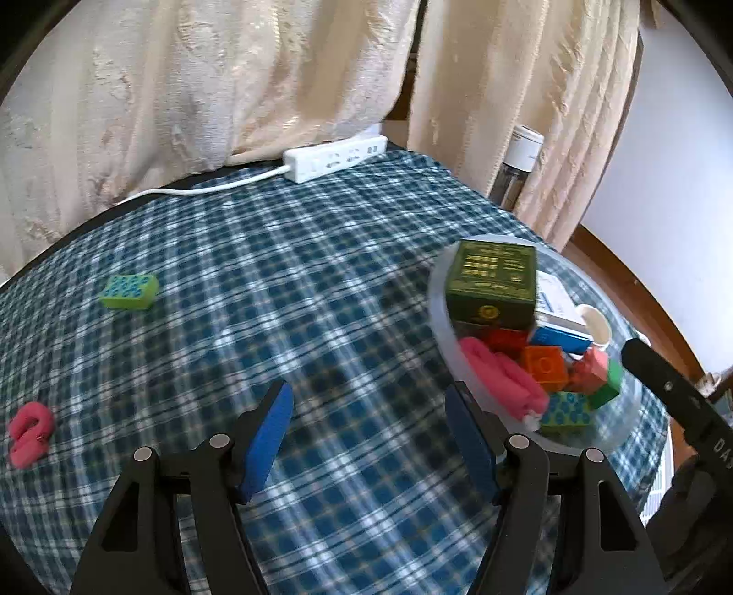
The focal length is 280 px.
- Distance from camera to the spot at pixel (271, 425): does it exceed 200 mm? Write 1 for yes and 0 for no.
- 0
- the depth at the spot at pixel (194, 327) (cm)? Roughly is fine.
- around 19 cm
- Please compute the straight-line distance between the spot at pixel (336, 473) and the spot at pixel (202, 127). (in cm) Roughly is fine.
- around 39 cm
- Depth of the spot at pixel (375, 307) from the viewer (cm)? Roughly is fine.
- around 22 cm
